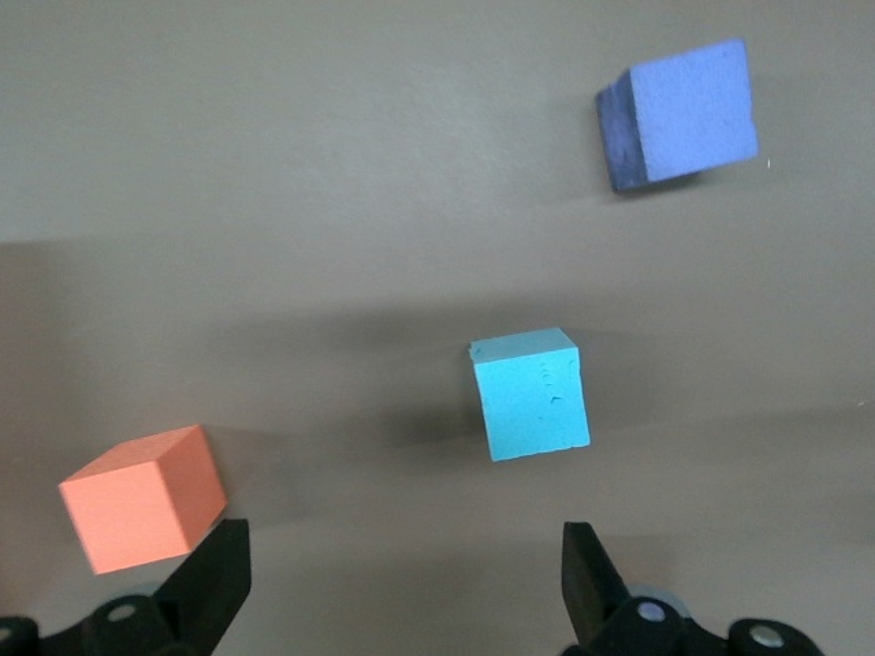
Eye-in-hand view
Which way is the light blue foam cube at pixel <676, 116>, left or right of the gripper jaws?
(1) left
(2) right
2
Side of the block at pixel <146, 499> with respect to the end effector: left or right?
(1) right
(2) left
2
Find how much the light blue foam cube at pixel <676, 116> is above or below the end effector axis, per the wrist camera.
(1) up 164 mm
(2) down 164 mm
1
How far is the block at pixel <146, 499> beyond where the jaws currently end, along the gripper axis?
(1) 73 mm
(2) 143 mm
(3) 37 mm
2
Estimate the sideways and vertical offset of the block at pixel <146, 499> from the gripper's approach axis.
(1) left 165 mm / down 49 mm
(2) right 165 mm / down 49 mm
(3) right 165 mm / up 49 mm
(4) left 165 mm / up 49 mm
1
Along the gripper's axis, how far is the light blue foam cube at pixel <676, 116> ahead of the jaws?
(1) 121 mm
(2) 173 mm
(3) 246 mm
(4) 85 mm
1
